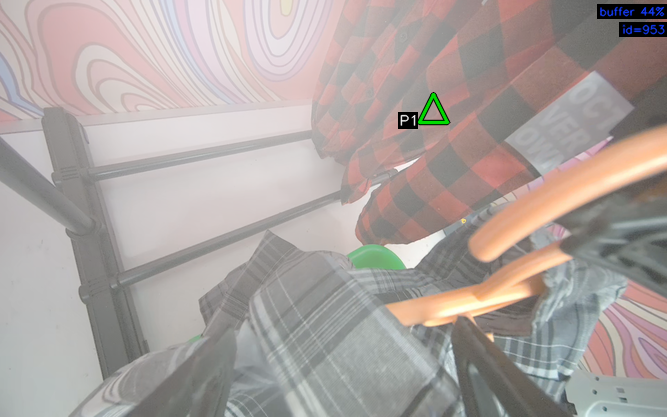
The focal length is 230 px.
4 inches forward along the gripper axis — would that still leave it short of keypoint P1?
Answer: yes
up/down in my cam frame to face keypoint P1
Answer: up
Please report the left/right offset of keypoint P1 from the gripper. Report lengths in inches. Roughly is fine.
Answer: right: 5
